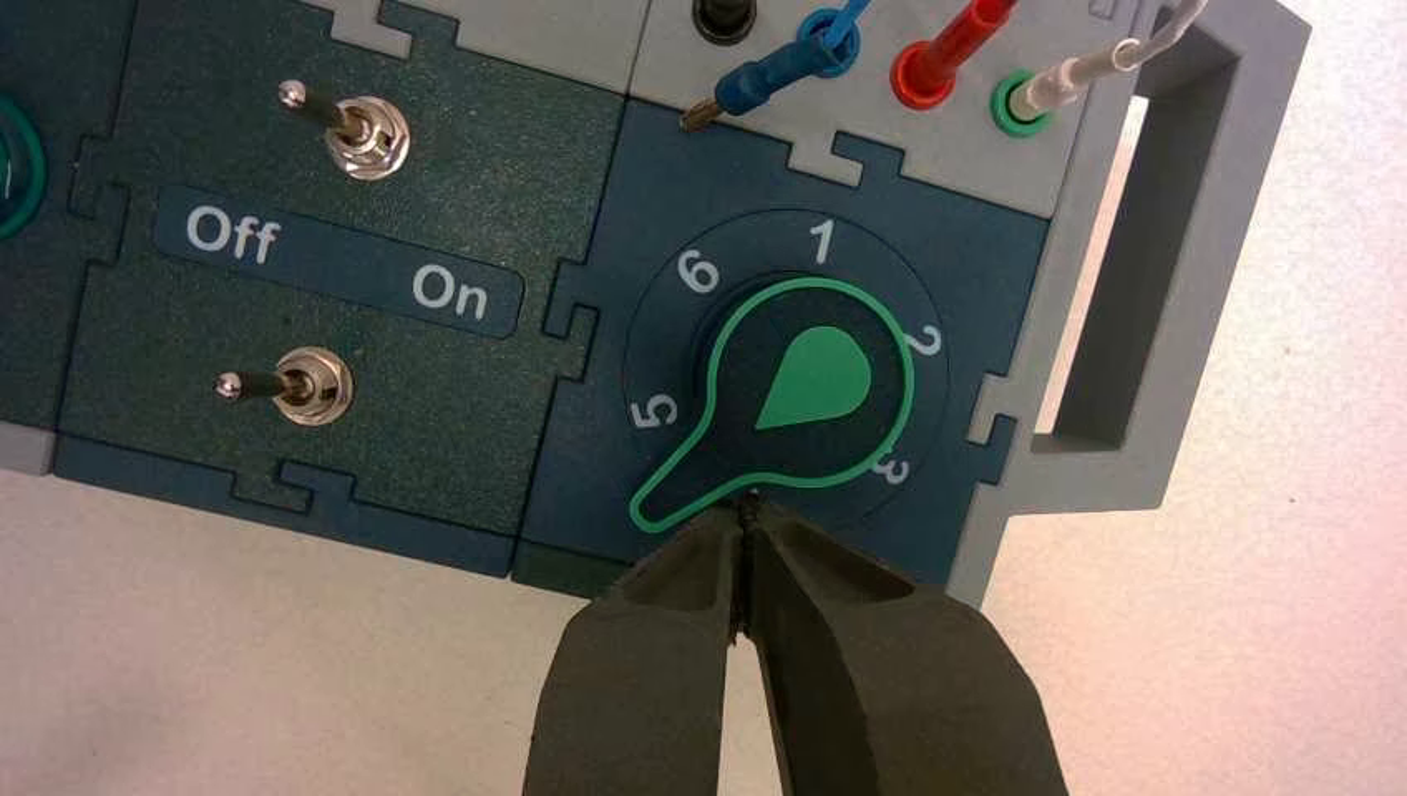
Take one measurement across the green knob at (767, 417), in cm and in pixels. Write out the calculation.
Physical span ≈ 3.7 cm
Edge pixels: (706, 385), (867, 470)
Apparent span = √((867 - 706)² + (470 - 385)²) = 182 px
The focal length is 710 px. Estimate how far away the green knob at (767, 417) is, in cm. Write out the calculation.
Distance = focal length · physical span / apparent span = 710 · 3.7 / 182 = 14.4 cm
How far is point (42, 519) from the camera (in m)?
0.232
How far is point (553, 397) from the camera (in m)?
0.157
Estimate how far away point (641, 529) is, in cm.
16.1
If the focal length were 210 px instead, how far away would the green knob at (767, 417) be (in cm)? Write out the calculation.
Distance = focal length · physical span / apparent span = 210 · 3.7 / 182 = 4.3 cm
